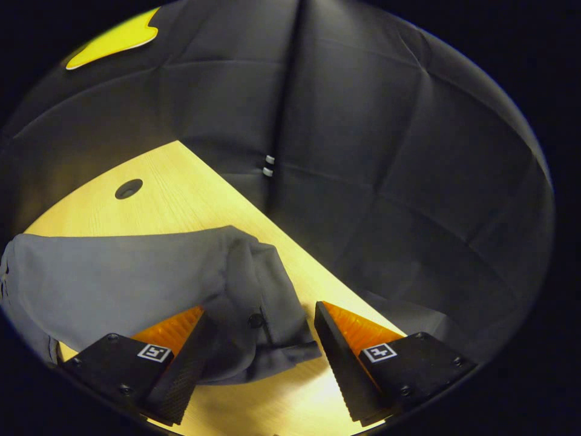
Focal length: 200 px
the point at (265, 179) camera distance:
0.584 metres
closer: the point at (273, 283) or the point at (383, 278):
the point at (273, 283)
lens-to-point at (233, 103) distance:
0.364 metres
distance the point at (203, 259) to the point at (112, 271):
0.119 metres
